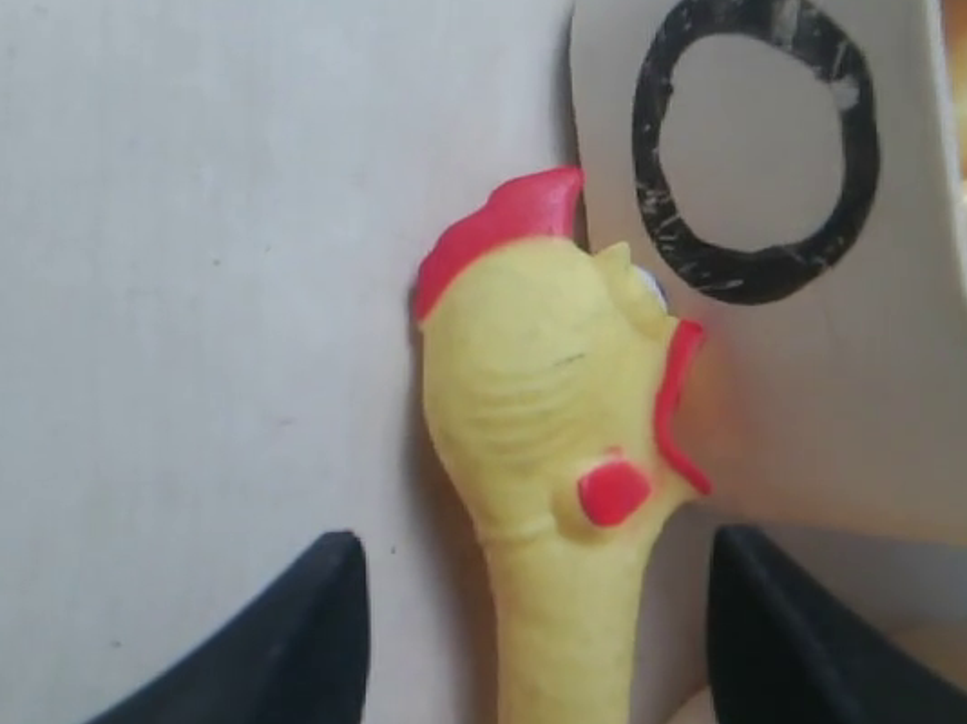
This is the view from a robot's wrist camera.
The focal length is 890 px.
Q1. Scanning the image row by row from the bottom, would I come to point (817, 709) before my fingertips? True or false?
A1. True

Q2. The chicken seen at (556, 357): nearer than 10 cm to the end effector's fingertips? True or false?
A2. True

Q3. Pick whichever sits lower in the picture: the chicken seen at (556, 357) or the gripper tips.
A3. The gripper tips

